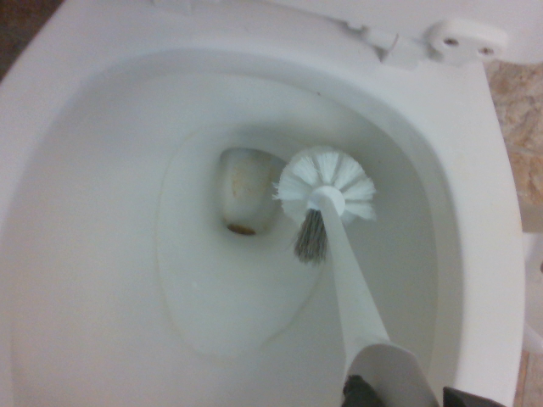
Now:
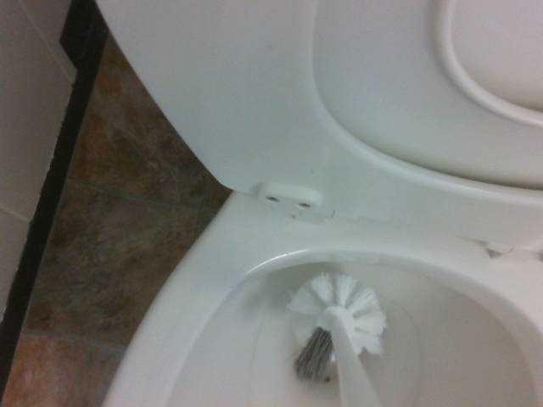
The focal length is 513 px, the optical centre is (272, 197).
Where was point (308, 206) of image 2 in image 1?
out of view
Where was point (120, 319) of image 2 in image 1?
hidden
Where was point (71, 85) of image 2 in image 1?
out of view
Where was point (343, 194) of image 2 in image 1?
out of view
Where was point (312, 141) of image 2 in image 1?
out of view
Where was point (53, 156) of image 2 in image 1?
out of view
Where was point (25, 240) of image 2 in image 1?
out of view
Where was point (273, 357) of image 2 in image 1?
[181, 204]
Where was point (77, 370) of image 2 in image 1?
out of view
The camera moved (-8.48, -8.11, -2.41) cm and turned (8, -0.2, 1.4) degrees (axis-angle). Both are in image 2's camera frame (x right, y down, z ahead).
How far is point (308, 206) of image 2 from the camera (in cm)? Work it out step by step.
Same point in image 1: out of view, so can't triangulate
Depth by eye: about 29.4 cm
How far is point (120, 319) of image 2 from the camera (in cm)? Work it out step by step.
Same point in image 1: hidden, so can't triangulate
Depth by eye: about 65.9 cm
